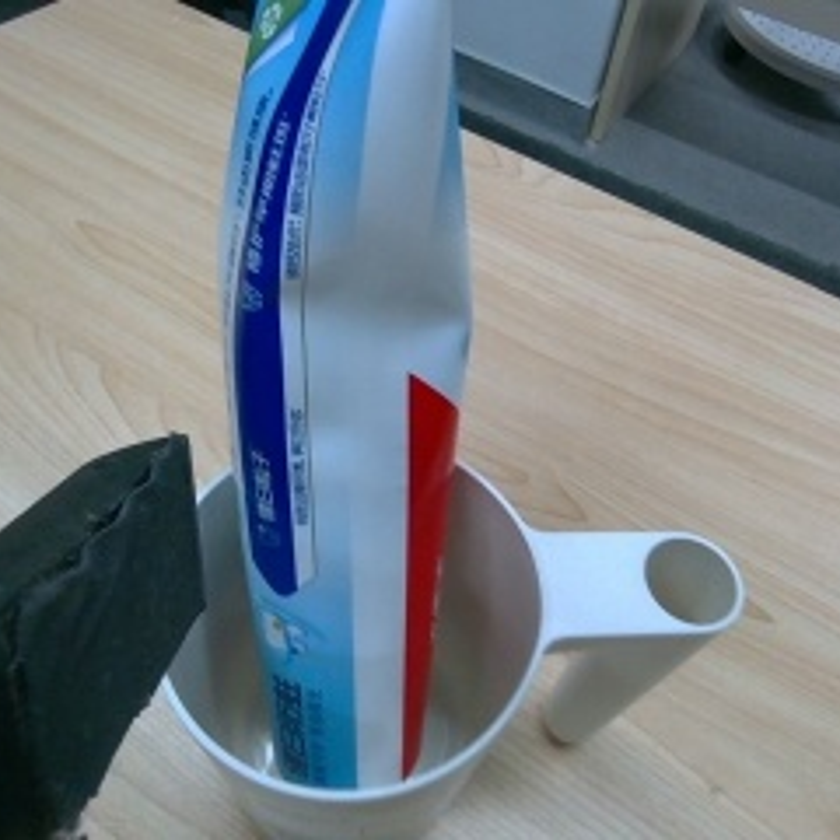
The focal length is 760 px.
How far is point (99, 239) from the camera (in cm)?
33.5
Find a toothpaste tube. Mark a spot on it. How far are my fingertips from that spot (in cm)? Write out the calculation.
Where the fingertips would meet: at (521, 464), depth ~ 11.2 cm
Toothpaste tube: at (344, 208), depth ~ 12.1 cm
Ahead = object depth - fingertip depth = 12.1 - 11.2 = 0.9 cm
Right of the fingertips ~ -2.7 cm
Down from the fingertips ~ -4.0 cm
Distance = sqrt(ahead**2 + right**2 + down**2) = sqrt(0.9**2 + (-2.7)**2 + (-4.0)**2) = 4.9 cm
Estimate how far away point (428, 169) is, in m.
0.124
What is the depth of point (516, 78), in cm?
159.0
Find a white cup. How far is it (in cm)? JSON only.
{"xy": [624, 600], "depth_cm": 15.0}
